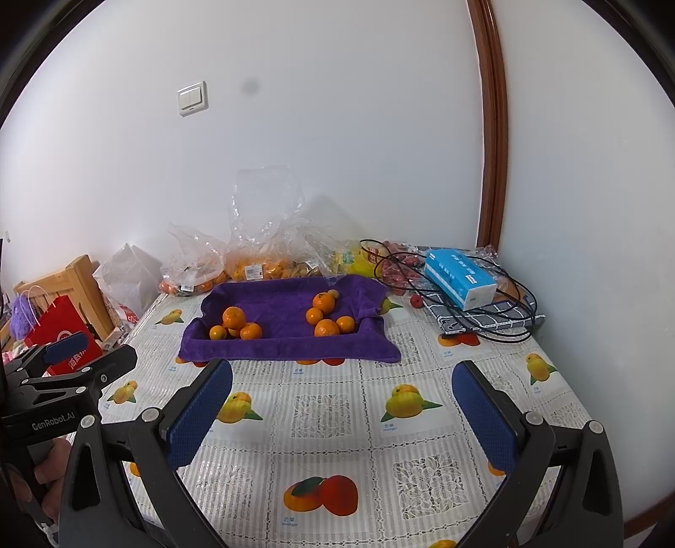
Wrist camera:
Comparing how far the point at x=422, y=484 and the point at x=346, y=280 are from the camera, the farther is the point at x=346, y=280.
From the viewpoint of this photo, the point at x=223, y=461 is 0.252 metres away.
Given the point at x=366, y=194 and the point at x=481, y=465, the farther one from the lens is the point at x=366, y=194.
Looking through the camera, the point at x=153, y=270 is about 0.714 metres away.
